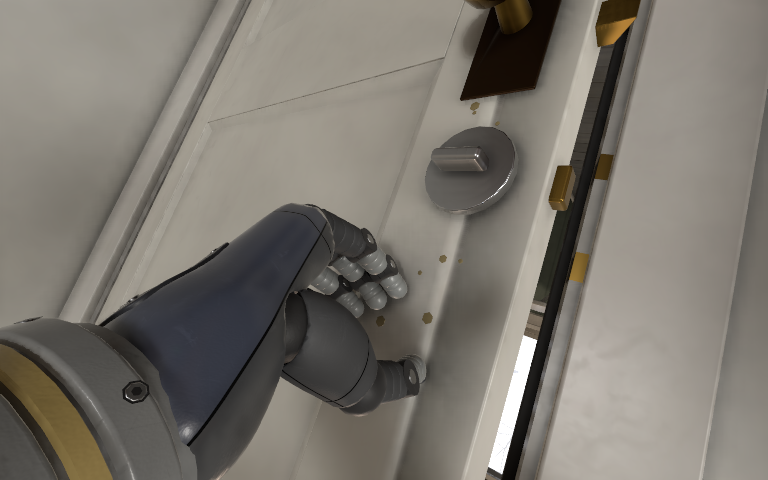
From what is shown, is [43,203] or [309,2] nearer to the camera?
[309,2]

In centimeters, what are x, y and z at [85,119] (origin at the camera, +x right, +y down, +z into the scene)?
(-61.0, -24.6, 63.7)

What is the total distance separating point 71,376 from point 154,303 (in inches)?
0.92

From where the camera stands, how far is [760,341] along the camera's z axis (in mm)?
267

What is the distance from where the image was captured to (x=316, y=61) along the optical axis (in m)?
0.419

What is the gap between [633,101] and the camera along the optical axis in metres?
0.343

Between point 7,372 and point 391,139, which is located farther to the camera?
point 391,139

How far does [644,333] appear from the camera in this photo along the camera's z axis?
284mm

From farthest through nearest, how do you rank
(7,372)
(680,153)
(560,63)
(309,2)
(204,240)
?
(309,2), (204,240), (680,153), (560,63), (7,372)

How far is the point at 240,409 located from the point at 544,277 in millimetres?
2474

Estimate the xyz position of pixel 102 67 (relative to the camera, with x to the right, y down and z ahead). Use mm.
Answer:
(-579, -355, 641)

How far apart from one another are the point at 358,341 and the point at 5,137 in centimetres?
82.8

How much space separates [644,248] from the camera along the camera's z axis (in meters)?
0.302

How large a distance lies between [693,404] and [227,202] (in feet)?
1.864

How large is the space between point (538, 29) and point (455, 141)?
93mm

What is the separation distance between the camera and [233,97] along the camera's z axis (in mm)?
590

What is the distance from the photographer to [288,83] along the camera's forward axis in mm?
451

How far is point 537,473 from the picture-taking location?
28.8 centimetres

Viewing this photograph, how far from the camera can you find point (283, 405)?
0.845ft

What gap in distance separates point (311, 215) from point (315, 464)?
0.177 meters

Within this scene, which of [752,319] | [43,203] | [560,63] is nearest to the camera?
[560,63]

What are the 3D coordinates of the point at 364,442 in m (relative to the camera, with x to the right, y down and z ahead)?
(-0.012, 0.124, 0.191)
